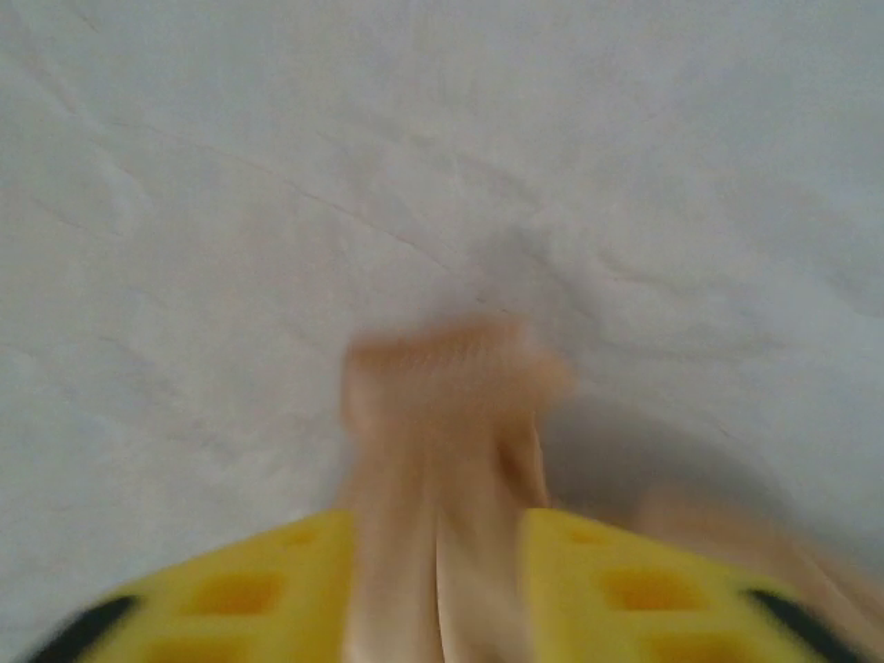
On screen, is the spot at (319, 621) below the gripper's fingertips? yes
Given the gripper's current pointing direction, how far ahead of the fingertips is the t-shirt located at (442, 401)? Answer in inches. 3.9 inches
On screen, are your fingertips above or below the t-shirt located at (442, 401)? below
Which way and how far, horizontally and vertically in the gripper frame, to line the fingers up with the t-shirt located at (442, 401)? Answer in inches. 0.1 inches right, then 1.4 inches down
